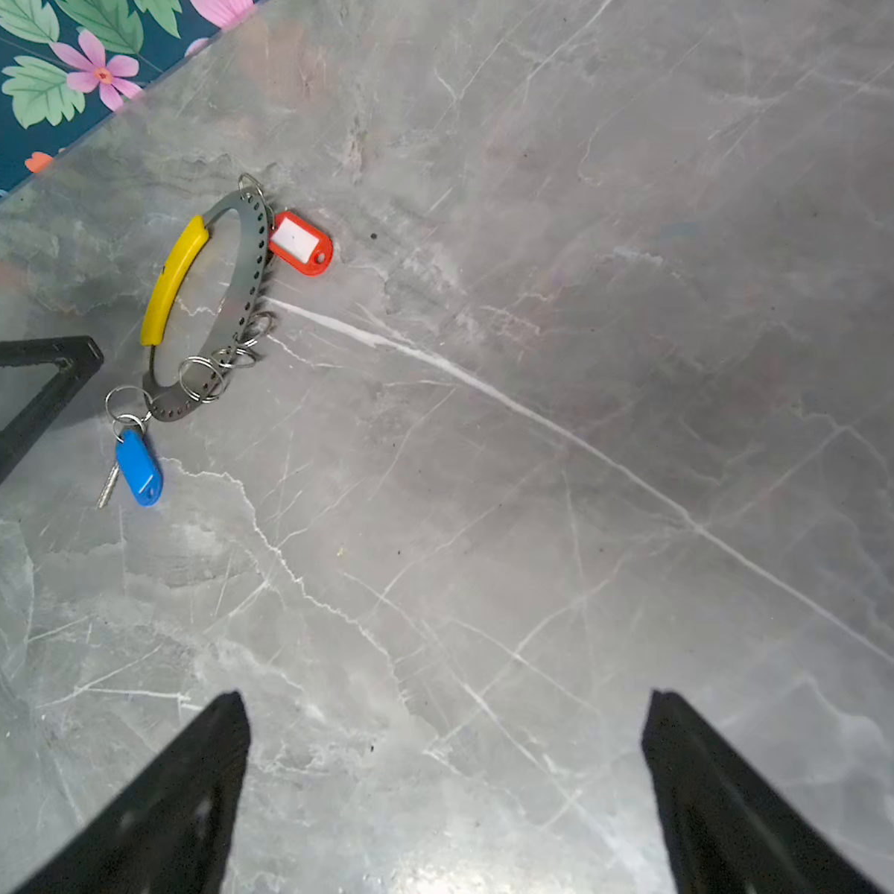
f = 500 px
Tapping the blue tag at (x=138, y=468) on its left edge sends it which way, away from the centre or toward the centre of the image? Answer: toward the centre
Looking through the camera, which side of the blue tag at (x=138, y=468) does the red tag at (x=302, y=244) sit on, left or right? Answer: right
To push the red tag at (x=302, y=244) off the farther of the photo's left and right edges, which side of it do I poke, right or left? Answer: left
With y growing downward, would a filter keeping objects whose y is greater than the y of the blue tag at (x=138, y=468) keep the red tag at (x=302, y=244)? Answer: no
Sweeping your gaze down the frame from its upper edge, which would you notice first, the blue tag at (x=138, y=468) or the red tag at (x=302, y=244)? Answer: the red tag
